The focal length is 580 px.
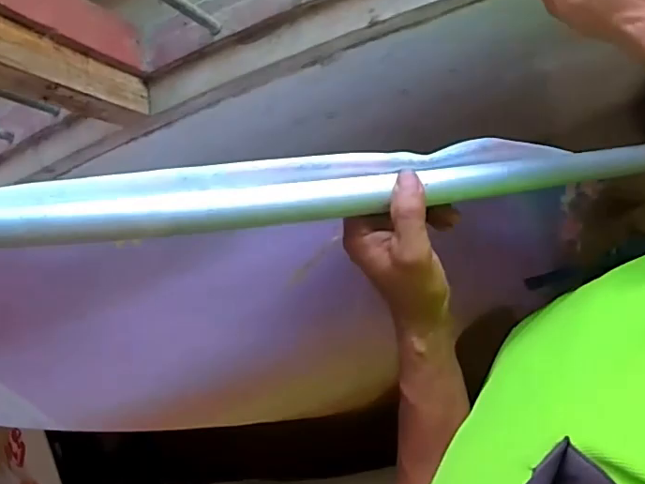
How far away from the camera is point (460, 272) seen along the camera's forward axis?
1063 mm

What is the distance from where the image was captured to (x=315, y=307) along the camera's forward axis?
2.232 feet

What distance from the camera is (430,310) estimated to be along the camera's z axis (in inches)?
16.98

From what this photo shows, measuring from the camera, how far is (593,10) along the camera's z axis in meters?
0.351

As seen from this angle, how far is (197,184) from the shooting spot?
1.370 ft

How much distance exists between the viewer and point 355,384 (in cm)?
104.7

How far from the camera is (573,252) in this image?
586mm

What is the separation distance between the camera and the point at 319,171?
424 millimetres

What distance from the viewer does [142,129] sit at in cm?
64.2
